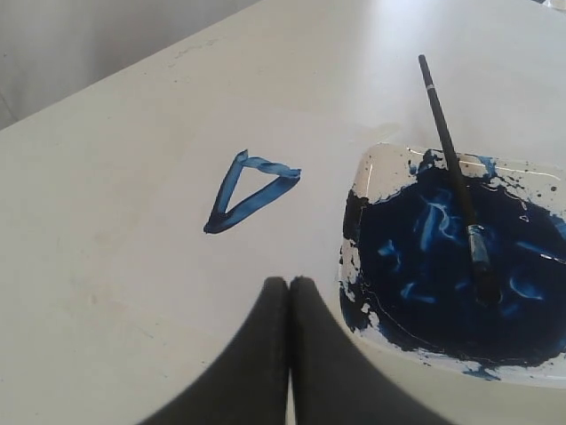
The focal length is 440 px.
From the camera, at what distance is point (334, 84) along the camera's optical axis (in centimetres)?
59.6

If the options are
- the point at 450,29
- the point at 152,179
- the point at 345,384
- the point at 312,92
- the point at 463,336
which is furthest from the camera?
the point at 450,29

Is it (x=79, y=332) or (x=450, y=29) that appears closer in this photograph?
(x=79, y=332)

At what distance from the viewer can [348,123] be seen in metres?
0.546

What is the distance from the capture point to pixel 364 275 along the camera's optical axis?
410mm

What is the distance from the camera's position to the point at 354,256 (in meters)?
0.420

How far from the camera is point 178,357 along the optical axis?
37.8 cm

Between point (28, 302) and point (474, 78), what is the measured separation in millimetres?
591

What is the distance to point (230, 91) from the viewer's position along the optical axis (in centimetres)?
58.8

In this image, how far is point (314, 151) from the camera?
51.6 centimetres

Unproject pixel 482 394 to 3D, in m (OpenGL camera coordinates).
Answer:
(0.155, -0.141, -0.351)

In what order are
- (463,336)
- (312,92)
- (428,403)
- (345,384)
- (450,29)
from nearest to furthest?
1. (345,384)
2. (428,403)
3. (463,336)
4. (312,92)
5. (450,29)

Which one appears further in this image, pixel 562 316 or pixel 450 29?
pixel 450 29

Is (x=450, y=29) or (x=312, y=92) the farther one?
(x=450, y=29)

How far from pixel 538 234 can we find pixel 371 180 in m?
0.168

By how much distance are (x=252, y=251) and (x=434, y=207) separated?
0.631 feet

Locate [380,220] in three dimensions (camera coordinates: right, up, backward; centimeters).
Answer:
(9.9, -0.8, -44.6)

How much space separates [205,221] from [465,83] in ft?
1.307

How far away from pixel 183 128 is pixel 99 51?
0.738ft

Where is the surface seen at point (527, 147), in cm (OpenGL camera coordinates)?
(28.4, 7.6, -51.2)

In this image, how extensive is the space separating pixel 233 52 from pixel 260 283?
15.14 inches

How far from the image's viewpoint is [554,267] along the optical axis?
413mm

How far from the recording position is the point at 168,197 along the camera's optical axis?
0.480 meters
